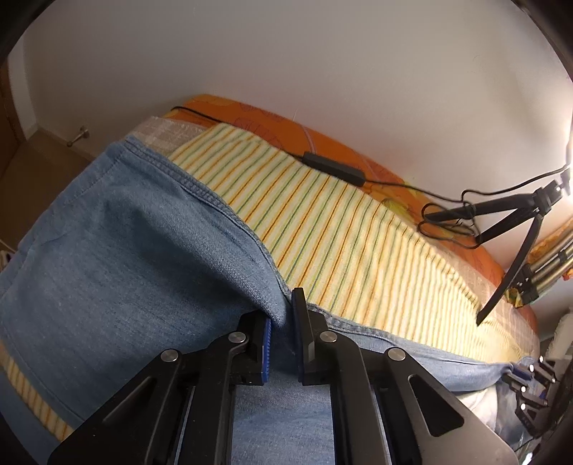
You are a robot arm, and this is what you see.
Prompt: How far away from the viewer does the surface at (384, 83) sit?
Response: about 20.1 centimeters

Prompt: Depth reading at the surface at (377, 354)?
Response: about 7.0 centimeters

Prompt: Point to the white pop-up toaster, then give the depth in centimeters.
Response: I don't see the white pop-up toaster anywhere in the frame.

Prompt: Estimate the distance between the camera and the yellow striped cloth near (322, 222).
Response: about 18.8 centimeters

